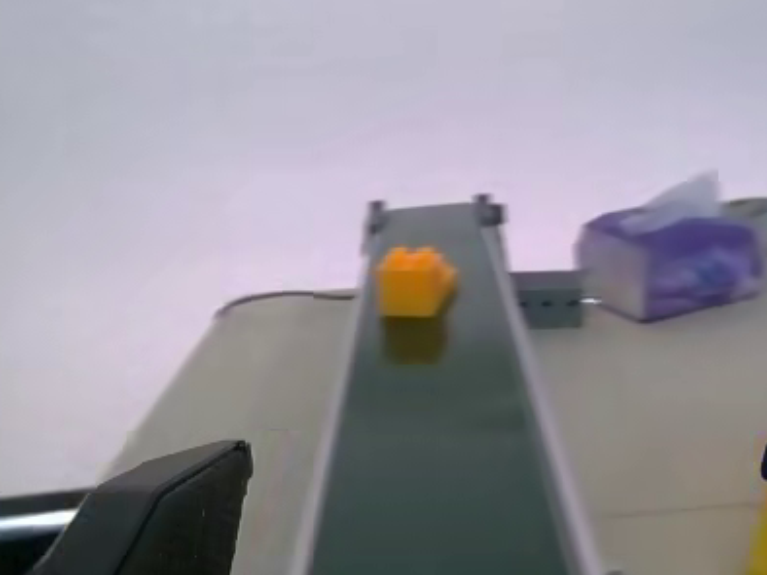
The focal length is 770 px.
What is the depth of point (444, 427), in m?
0.309
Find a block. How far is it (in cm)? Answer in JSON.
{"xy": [413, 277], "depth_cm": 44.7}
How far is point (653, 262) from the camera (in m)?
0.602
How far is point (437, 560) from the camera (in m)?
0.230
